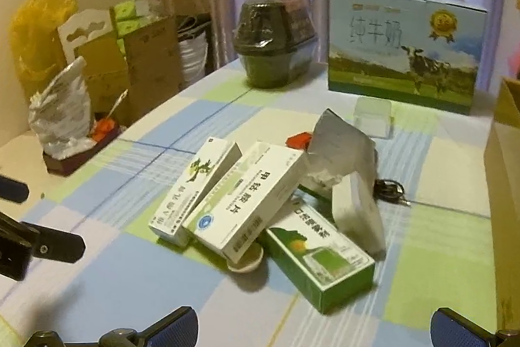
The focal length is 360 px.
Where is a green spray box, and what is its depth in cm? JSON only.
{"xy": [329, 270], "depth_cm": 28.7}
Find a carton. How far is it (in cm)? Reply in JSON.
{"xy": [218, 153], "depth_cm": 37.0}
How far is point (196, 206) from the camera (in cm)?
34.7
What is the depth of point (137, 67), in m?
1.093
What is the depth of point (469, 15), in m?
0.466
